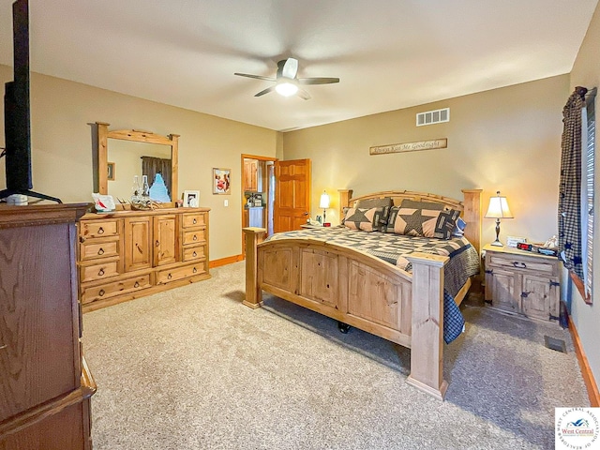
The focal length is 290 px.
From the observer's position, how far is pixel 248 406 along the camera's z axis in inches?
70.5

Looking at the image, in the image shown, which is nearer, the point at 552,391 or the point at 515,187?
the point at 552,391

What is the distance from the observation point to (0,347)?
28.0 inches

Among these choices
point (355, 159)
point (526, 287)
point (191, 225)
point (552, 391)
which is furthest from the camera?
point (355, 159)

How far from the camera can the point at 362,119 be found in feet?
16.1

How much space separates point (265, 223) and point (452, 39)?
17.8 ft

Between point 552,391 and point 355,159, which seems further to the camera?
point 355,159

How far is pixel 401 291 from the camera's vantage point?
2154 mm

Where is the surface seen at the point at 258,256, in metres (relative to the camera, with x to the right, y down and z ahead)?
(-0.48, 0.36, 3.35)

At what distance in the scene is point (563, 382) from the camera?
1969mm

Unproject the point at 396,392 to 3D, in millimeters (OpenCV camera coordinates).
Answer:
(638, 1111, 1912)

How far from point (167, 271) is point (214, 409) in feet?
8.63

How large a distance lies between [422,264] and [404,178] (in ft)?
9.11

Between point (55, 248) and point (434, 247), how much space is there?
286 cm

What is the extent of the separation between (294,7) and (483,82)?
255cm

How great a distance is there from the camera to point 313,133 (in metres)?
5.62

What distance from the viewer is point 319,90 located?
3.66 metres

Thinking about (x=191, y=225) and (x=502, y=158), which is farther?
(x=191, y=225)

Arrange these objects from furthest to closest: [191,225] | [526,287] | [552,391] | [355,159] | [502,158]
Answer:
[355,159], [191,225], [502,158], [526,287], [552,391]

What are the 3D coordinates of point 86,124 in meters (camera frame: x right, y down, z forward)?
(-2.66, -1.26, 3.60)

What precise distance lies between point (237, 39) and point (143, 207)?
8.38ft

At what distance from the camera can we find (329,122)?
17.4 ft

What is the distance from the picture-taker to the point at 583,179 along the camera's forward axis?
2402 millimetres
